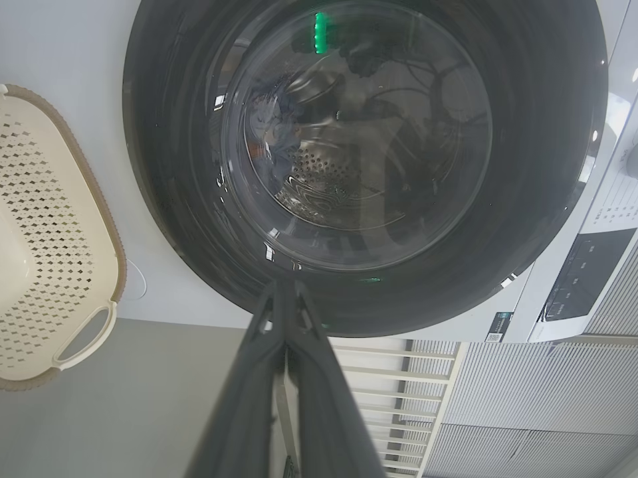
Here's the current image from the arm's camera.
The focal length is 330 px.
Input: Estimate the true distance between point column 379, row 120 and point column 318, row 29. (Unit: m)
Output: 0.112
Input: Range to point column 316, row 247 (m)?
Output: 0.443
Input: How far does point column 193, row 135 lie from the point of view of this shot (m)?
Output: 0.336
